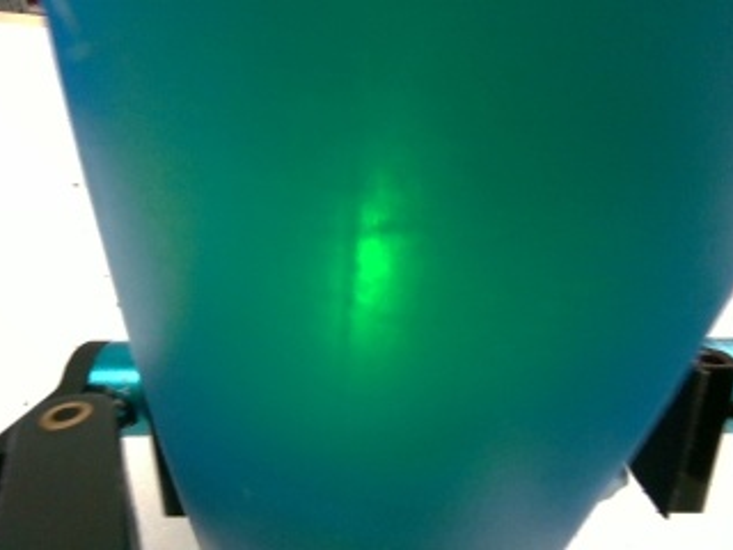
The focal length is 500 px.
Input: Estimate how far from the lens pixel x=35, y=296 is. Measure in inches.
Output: 7.0
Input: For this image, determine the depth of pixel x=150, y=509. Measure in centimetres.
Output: 12.1
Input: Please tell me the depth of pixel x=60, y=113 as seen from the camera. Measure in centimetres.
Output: 28.5
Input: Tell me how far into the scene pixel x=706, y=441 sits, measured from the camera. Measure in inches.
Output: 3.1
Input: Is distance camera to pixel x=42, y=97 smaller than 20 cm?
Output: no
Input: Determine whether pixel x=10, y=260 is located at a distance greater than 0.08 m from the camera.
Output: yes
